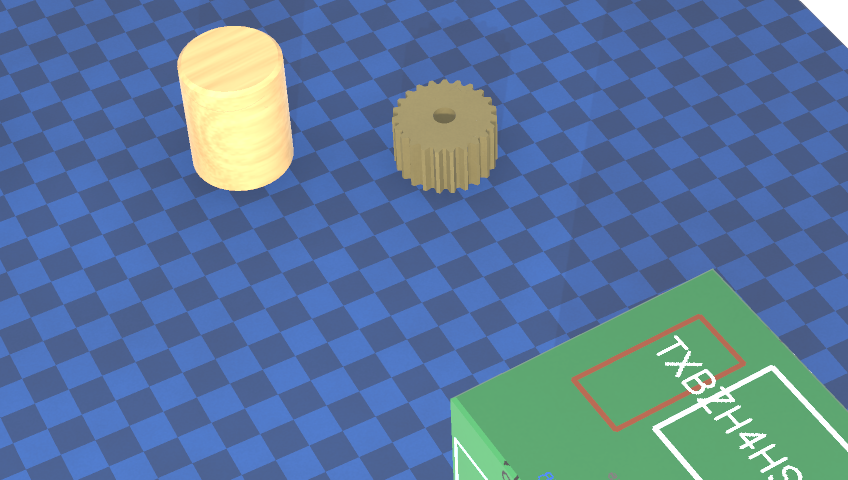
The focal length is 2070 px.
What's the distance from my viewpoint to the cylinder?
686mm
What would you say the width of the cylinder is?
35mm
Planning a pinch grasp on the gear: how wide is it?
35mm
